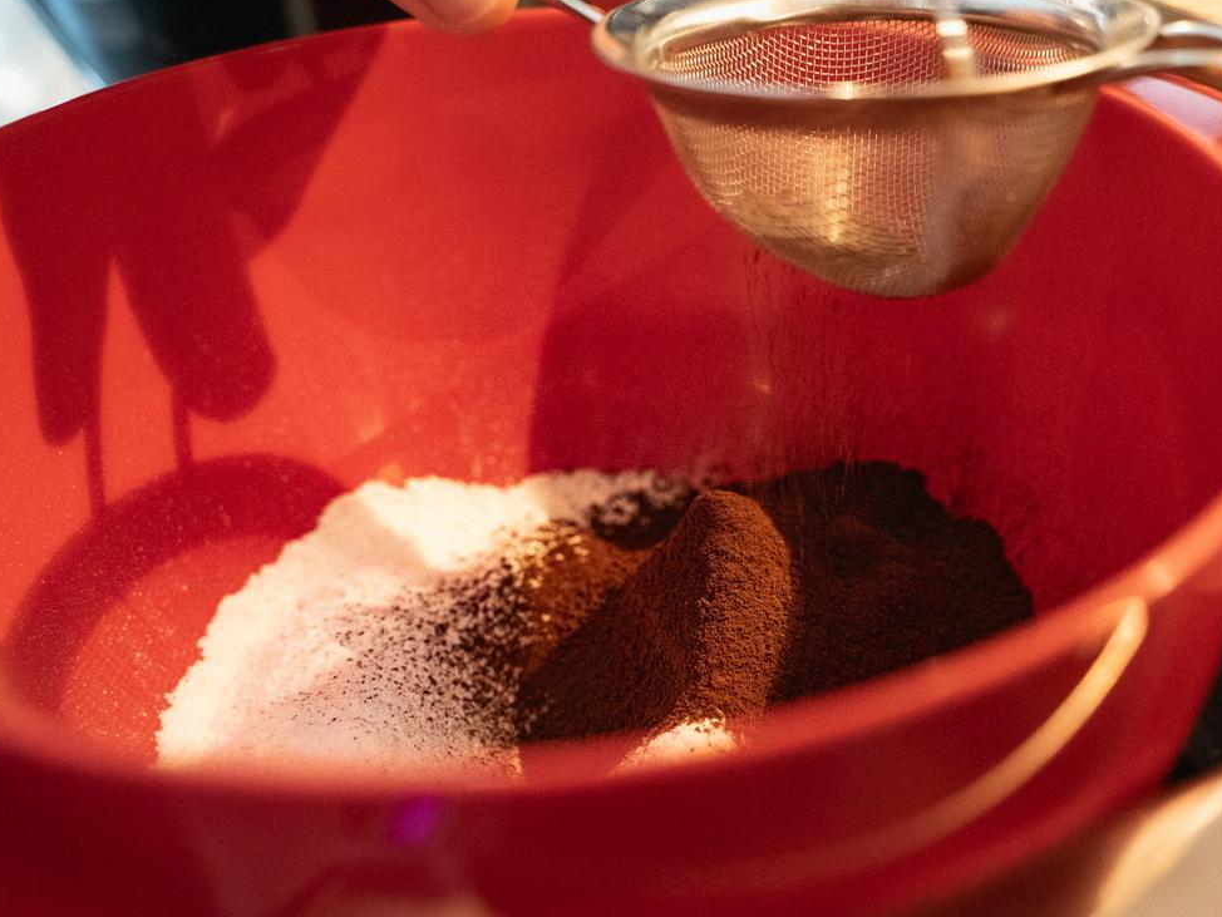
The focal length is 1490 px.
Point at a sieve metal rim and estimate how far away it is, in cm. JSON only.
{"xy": [775, 9], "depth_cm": 23.3}
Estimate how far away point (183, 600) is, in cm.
23.6
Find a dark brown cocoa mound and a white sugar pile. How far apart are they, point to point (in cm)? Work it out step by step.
Dark brown cocoa mound: at (770, 605), depth ≈ 22.1 cm
White sugar pile: at (388, 630), depth ≈ 23.5 cm
Gap in the image plane ≈ 6.0 cm
Depth gap = 23.5 - 22.1 = 1.4 cm
Total distance = √(gap in the image plane² + depth gap²) = √(6.0² + 1.4²) = 6.2 cm
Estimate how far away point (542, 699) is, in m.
0.223
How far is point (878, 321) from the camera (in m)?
0.251
